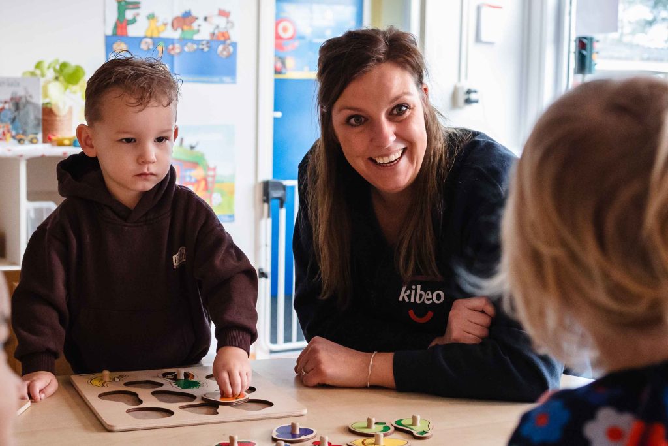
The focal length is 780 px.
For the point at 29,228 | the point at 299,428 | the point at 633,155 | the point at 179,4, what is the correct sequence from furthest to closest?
1. the point at 179,4
2. the point at 29,228
3. the point at 299,428
4. the point at 633,155

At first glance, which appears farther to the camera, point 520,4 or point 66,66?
point 520,4

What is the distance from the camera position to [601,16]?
11.2ft

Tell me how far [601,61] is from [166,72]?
2557 mm

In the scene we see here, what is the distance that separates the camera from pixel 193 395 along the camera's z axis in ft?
3.96

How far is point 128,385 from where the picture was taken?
4.14 ft

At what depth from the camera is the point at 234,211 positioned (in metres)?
3.46

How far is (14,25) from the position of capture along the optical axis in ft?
9.78

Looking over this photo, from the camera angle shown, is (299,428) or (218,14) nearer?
(299,428)

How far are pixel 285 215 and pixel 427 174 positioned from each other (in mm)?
2267

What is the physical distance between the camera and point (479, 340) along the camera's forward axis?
4.27 ft

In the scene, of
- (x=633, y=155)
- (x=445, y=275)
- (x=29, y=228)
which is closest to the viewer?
(x=633, y=155)

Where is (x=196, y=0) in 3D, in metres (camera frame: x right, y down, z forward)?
(-0.58, -0.94, 3.29)

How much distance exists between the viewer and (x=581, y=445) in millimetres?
586

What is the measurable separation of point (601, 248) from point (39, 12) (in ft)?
9.54

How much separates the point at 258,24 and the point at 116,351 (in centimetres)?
223

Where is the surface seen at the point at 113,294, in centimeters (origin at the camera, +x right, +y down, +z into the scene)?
(-41, 13, 147)

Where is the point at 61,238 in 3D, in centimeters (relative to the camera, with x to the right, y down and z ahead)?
(-50, 3, 145)

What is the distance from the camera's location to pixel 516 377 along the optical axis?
1237 millimetres

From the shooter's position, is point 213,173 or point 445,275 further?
point 213,173

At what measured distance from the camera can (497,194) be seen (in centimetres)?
138

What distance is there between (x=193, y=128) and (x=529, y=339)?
234 cm

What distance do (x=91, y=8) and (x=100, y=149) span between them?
1.85 m
